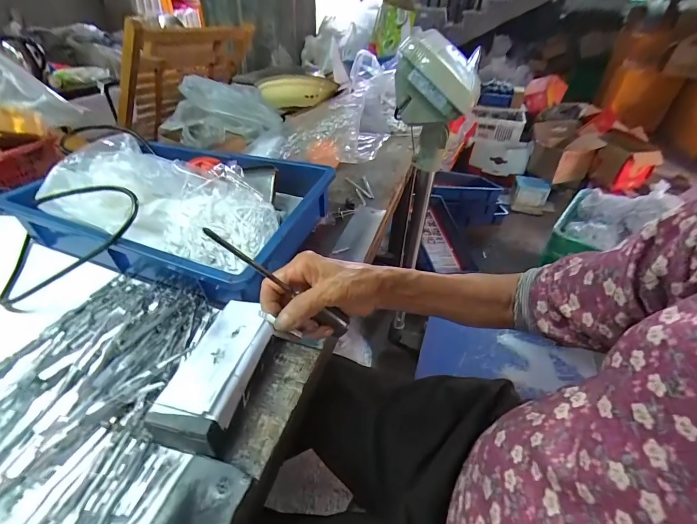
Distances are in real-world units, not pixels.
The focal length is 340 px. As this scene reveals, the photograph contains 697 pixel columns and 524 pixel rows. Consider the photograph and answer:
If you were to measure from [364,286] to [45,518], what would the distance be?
30.0 centimetres

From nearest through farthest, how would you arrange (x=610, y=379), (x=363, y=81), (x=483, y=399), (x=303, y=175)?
(x=610, y=379)
(x=483, y=399)
(x=303, y=175)
(x=363, y=81)

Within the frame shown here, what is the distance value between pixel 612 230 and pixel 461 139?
1197mm

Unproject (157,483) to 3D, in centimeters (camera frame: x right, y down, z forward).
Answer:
(-15.5, 18.1, 27.7)

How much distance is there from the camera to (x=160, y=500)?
0.265 metres

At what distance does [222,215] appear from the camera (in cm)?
48.1

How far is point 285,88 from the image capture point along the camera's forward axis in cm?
82.9

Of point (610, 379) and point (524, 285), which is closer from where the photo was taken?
point (610, 379)

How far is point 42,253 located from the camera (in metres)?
0.543

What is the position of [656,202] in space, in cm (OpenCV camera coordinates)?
(98.9, -19.0, 109.0)

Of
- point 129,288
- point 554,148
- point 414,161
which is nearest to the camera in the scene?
point 129,288

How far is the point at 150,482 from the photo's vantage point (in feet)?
0.907

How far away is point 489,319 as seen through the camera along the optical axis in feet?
1.257

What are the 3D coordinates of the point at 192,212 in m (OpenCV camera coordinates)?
(-0.221, -0.071, 0.482)

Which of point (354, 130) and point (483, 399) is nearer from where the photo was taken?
point (483, 399)

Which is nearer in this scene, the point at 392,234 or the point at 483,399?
the point at 483,399

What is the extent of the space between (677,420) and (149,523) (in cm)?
34.5

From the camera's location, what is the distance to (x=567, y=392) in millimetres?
301

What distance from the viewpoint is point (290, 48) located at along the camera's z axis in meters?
2.212

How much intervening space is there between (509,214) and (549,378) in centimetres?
112.5

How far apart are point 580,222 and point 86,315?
1437mm

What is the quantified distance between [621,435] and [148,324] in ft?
1.378

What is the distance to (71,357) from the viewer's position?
331 millimetres
